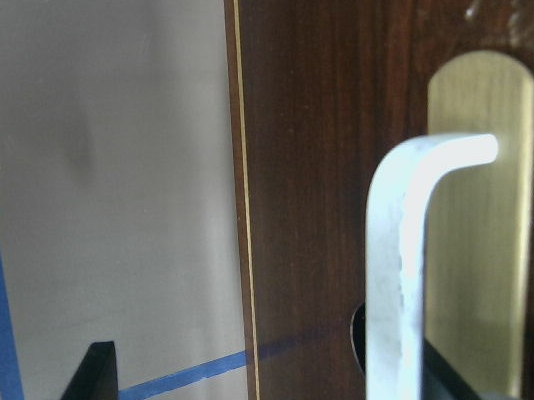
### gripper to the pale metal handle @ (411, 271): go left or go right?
Right.

